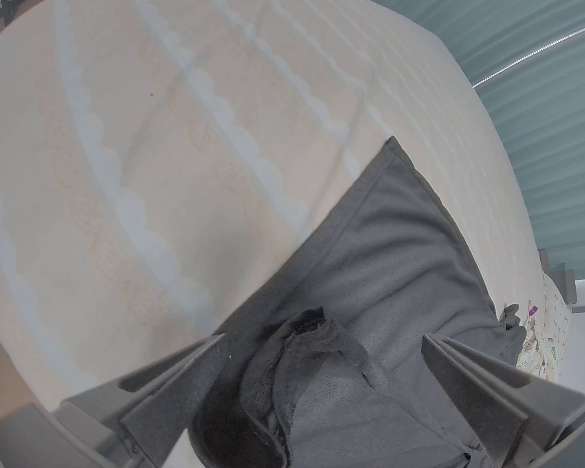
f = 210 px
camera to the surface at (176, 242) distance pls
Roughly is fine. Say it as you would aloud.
Eleven centimetres
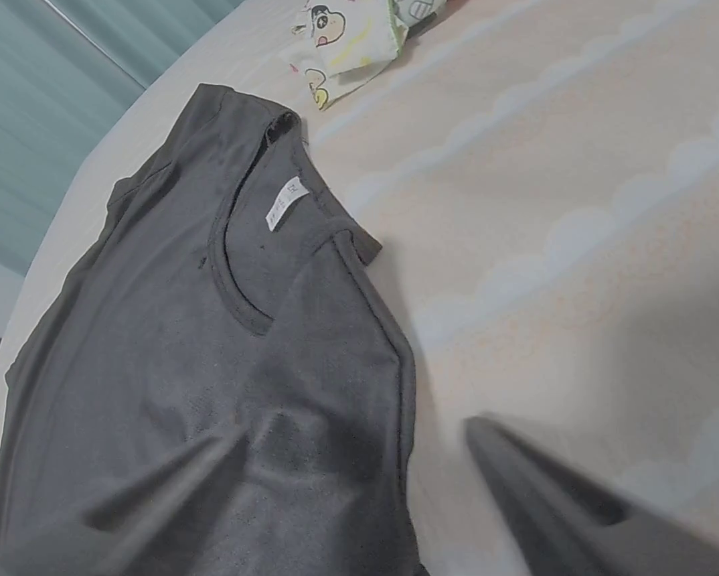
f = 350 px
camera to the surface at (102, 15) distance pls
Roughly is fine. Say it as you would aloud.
Ninety-three centimetres
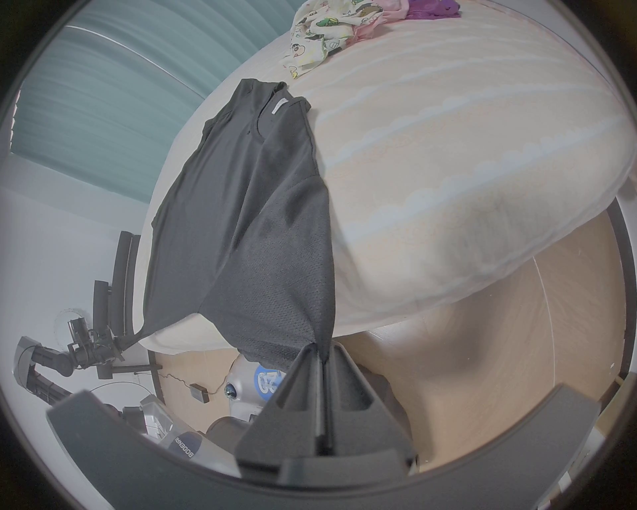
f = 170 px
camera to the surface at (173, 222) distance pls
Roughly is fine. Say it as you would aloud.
Thirty-one centimetres
